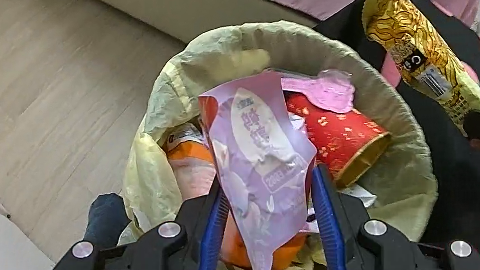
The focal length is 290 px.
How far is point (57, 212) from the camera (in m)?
0.50
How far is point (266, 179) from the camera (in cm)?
11.2
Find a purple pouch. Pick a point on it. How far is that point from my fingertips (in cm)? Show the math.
Where the fingertips would meet: pixel (269, 180), depth ≈ 13.1 cm
Purple pouch: pixel (264, 158), depth ≈ 11.7 cm
Forward = object depth − fingertip depth = 11.7 − 13.1 = -1.4 cm
Right of the fingertips ≈ -0.2 cm
Down from the fingertips ≈ -1.3 cm
Total distance = √(forward² + right² + down²) = √((-1.4)² + (-0.2)² + (-1.3)²) = 1.9 cm
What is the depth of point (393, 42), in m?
0.15
